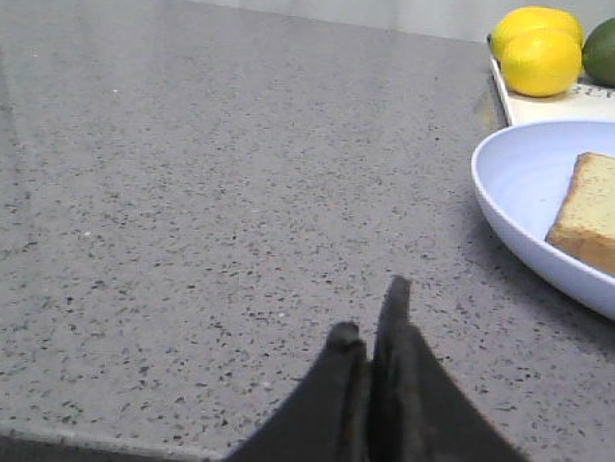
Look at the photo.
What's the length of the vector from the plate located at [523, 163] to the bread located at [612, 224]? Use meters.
0.092m
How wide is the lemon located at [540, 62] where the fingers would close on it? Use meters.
0.066m
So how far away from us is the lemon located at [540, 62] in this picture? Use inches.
20.8in
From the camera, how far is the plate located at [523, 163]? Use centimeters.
37.9cm
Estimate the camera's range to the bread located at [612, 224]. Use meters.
0.296m
